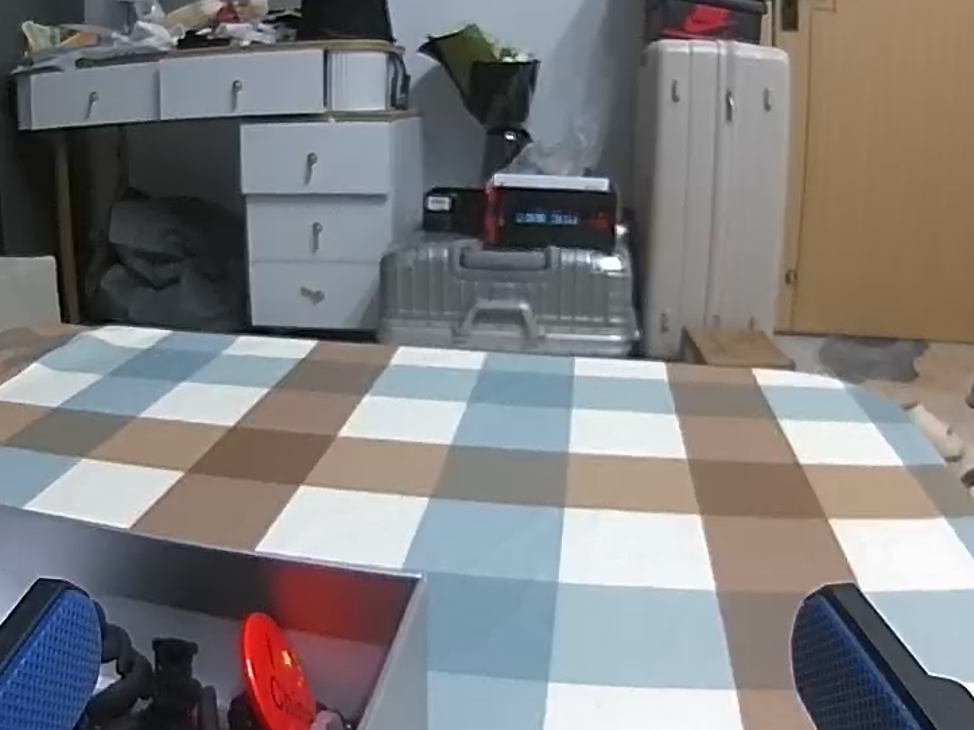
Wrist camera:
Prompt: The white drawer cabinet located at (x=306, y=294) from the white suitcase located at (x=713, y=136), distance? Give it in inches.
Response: Around 36.7 inches.

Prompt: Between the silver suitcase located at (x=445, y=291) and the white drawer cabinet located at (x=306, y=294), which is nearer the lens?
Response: The silver suitcase.

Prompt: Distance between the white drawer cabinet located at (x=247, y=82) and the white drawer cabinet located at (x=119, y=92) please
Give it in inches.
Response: Around 12.8 inches.

